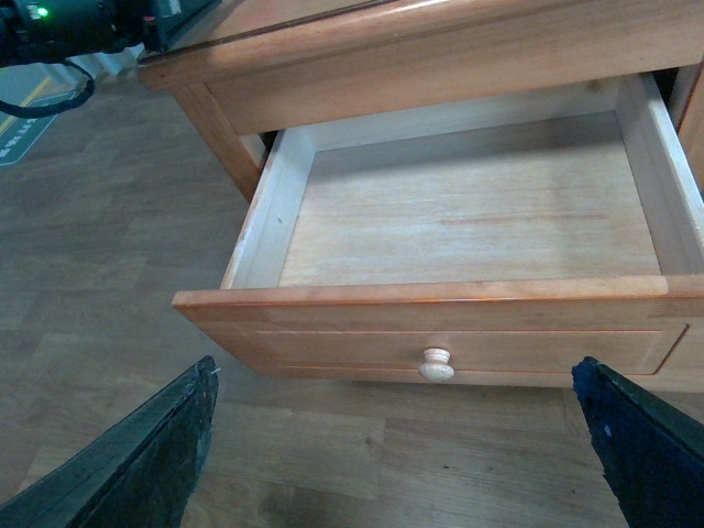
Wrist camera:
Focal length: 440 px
How far from the camera would you say the spot at pixel [101, 213] is?
Answer: 46.3 inches
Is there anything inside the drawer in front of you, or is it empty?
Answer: It looks empty.
Which of the spot at pixel [267, 285] and the spot at pixel [74, 373] is at the greater distance from the camera?
Answer: the spot at pixel [74, 373]
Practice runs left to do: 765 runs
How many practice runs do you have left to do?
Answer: 765 runs
what is distance of the drawer @ [462, 215] to the camera
Answer: 16.6 inches
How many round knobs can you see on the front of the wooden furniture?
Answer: I can see one round knob.
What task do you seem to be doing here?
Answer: I seem to be opening or closing a wooden drawer.
Report the point-to-point distance between the drawer @ [462, 215] and the spot at pixel [535, 424].
Answer: 12.9 inches
